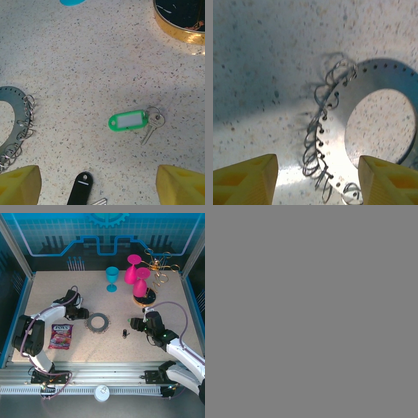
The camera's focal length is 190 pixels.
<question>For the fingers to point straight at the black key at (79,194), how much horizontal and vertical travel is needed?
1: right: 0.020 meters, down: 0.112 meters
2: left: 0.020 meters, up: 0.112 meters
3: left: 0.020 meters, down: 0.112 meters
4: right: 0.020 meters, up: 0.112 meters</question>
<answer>3: left: 0.020 meters, down: 0.112 meters</answer>
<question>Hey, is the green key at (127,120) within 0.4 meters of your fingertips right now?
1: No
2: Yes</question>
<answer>2: Yes</answer>
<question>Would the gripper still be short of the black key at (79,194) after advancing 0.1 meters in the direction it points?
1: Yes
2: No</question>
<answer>2: No</answer>
